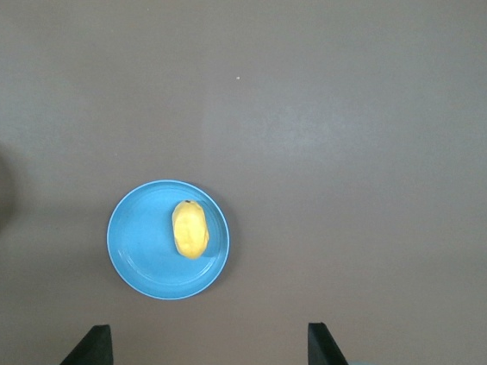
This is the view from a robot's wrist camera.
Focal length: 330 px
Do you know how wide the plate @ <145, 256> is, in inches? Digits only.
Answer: 7.7
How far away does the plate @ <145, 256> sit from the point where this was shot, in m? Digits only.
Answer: 0.561
